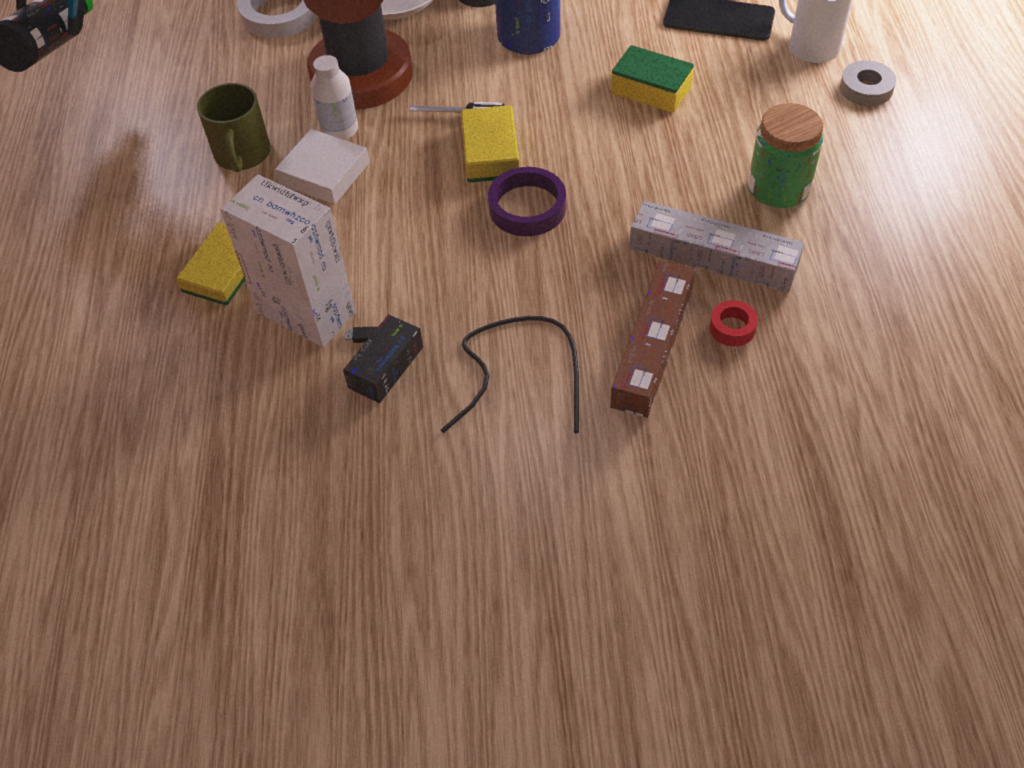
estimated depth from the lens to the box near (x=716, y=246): 4.2 feet.
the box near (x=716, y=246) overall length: 0.6 feet.
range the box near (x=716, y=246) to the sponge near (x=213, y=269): 1.9 feet.
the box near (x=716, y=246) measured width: 0.2 feet.
